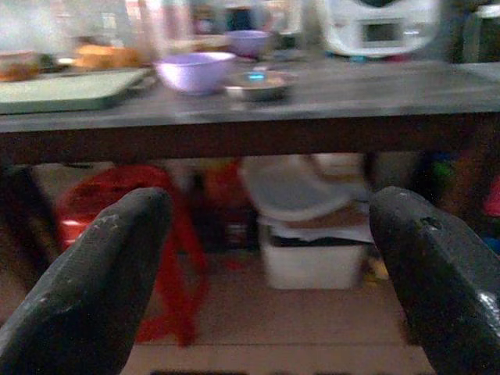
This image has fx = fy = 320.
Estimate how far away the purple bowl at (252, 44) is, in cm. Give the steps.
True span ≈ 10.5 cm
Edge pixels: (230, 44), (266, 44)
Span in pixels = 266 - 230 = 36 px
Depth = focal length * true span / span in pixels = 320 * 10.5 / 36 = 93.3 cm
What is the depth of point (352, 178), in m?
1.05
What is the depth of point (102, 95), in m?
0.54
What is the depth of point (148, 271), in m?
0.08
